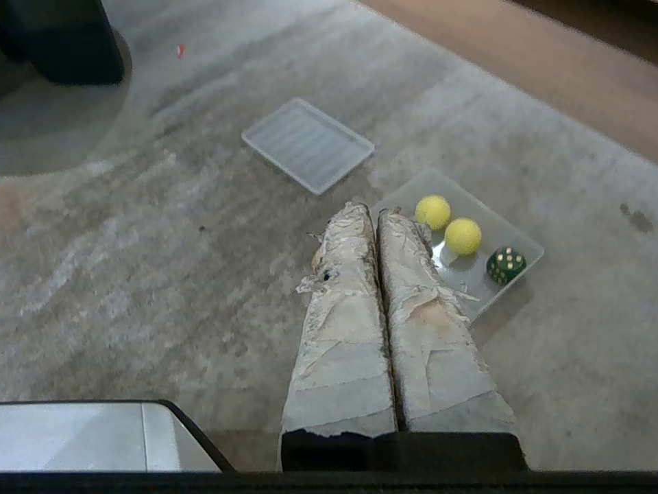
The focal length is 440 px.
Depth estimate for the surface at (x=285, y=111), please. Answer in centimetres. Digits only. 109.8
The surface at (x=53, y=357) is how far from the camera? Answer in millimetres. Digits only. 791
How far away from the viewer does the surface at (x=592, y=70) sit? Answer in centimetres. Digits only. 110.0
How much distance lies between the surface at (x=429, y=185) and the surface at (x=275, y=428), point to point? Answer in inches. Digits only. 21.5
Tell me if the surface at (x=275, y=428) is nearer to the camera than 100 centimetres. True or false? True
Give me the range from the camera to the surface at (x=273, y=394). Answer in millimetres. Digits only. 722
